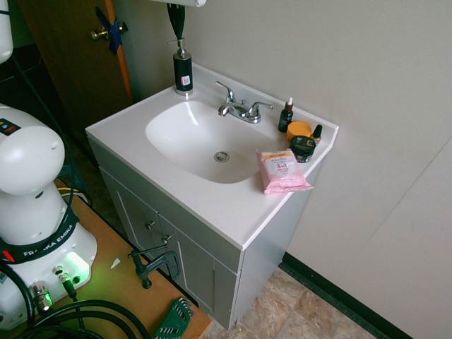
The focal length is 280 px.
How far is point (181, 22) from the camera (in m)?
0.846
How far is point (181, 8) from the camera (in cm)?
81.2
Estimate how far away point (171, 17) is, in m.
0.841
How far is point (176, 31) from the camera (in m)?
0.860
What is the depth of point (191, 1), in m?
0.770
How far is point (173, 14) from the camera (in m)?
0.833
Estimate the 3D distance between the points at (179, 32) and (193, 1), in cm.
11.8
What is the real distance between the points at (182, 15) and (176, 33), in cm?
5.4
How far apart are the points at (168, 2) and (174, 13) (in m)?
0.032
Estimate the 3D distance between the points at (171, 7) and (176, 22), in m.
0.041
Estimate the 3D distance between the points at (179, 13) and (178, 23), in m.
0.030
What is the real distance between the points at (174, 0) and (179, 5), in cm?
1.9
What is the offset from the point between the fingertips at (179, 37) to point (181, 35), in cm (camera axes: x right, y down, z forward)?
1.0, -0.5, -0.3
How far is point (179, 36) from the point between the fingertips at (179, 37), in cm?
1.4
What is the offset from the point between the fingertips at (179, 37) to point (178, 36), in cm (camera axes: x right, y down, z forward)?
0.0, 0.3, -1.5
